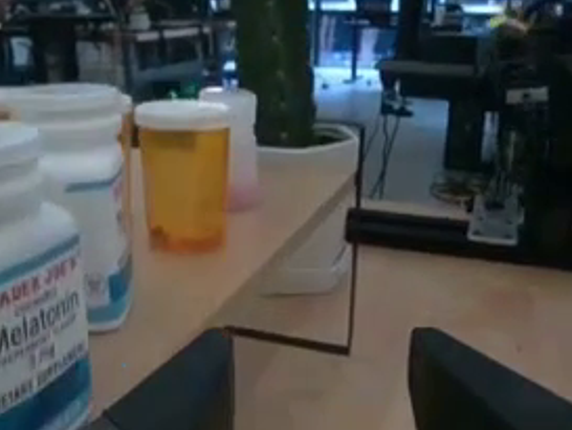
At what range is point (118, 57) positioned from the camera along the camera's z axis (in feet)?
15.646

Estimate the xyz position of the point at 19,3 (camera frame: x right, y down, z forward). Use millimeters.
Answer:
(-1838, -1454, 4650)

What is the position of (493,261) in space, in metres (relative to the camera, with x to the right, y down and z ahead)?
(0.222, 0.050, 0.737)

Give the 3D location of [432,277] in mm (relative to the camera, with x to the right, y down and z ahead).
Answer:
(147, 64, 689)

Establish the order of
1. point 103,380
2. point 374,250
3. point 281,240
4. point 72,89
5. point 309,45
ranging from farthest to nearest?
1. point 374,250
2. point 309,45
3. point 281,240
4. point 72,89
5. point 103,380

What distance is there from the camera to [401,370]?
1.679ft

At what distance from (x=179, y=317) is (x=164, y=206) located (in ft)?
0.242

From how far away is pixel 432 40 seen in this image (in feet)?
4.275

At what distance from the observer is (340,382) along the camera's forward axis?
0.493 m

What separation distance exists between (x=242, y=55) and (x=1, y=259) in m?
0.498

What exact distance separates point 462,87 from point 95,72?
3943mm

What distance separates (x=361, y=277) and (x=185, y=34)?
4.746 m

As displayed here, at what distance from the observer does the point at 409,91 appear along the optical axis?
4.420 ft

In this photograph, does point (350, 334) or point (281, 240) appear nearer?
point (281, 240)

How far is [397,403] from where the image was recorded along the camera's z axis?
1.543 ft

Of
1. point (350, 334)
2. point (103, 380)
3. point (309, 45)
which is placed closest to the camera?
point (103, 380)

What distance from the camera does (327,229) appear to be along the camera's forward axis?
63.5 cm

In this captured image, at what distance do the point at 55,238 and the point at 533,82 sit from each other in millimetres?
497

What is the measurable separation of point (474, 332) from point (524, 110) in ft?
0.622

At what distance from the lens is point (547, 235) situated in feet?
2.369

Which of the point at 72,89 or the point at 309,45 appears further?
the point at 309,45

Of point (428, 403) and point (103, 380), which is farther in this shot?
point (103, 380)

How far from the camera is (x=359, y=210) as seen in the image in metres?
0.844
